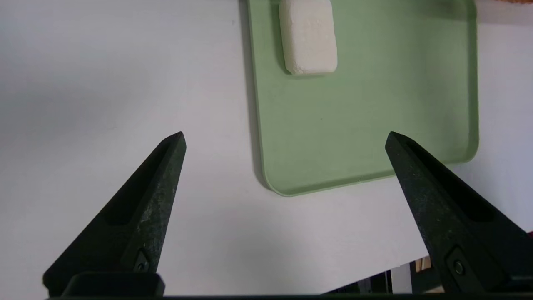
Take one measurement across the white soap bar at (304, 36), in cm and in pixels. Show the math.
Real span ≈ 6.1 cm
Edge pixels: (281, 39), (334, 33)
Apparent span = √((334 - 281)² + (39 - 33)²) = 53 px
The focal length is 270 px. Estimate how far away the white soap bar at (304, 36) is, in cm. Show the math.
Distance from the camera = focal length · real span / apparent span = 270 · 6.1 / 53 = 31.1 cm
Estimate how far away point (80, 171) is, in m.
0.250
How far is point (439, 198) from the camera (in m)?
0.084
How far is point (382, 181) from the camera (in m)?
0.376
